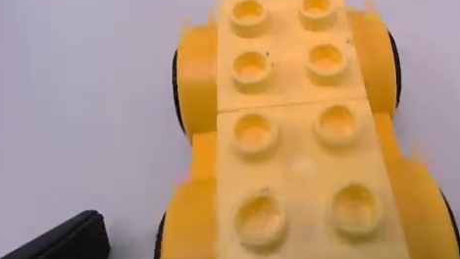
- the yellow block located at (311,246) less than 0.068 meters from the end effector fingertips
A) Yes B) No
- A
